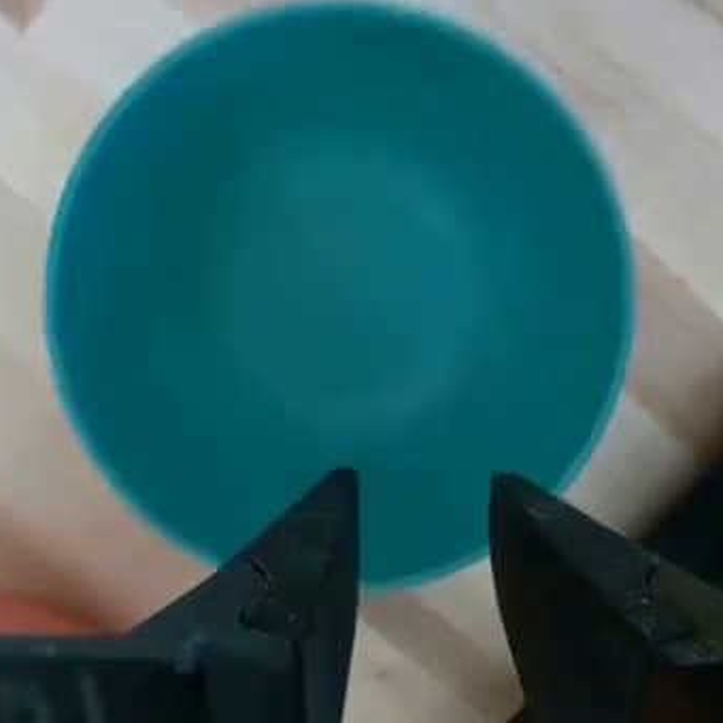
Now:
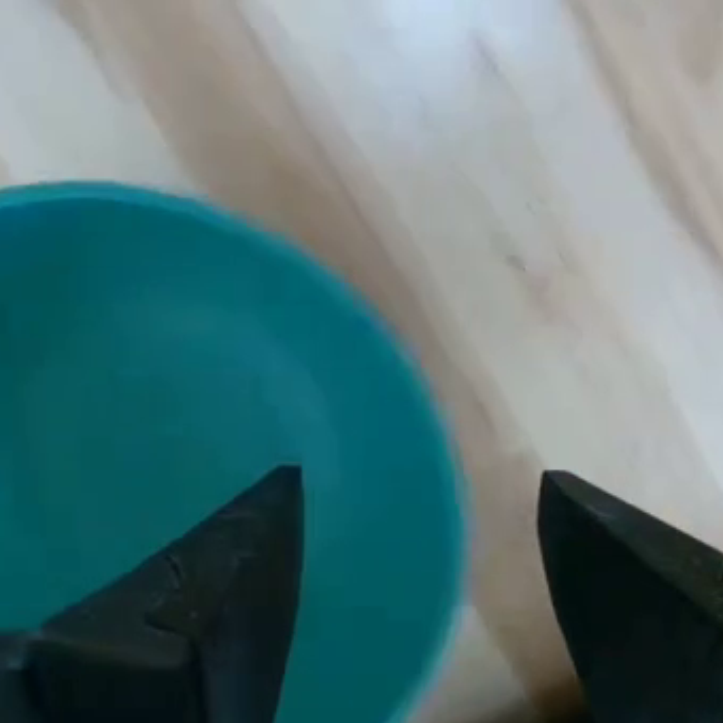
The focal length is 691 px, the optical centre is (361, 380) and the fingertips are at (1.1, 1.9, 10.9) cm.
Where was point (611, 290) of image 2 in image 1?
[641, 67]
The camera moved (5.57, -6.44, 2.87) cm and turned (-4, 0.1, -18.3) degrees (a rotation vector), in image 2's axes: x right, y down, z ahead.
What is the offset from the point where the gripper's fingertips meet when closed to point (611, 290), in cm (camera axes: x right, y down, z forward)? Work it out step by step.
Same point in image 1: (641, 67)
Lens distortion: small
Corrected for the turn = (641, 67) rotated by (4, -0.1, 18.3) degrees = (742, 116)
Parallax in y = 116 - 290 = -174 px
Pixels from centre = 116 - 380 = -264 px
Depth = (focal length * move down - pixels from centre * move ahead) / parallax = (691 * (-6.44) - (-264) * 2.87) / (-174) = (-4450.04 - (-757.68)) / (-174) = -3692.36 / (-174) = 21.2 cm
Right of the camera = (x - centre x) * depth / focal length = (611 - 361) * 21.2 / 691 = 7.7 cm
Down from the camera = (y - centre y) * depth / focal length = (290 - 380) * 21.2 / 691 = -2.8 cm
From the fingertips = (right, down, depth) - fingertips = (7.7, -2.8, 21.2) - (1.1, 1.9, 10.9) = (6.6, -4.7, 10.3) cm
Between the fingers? no
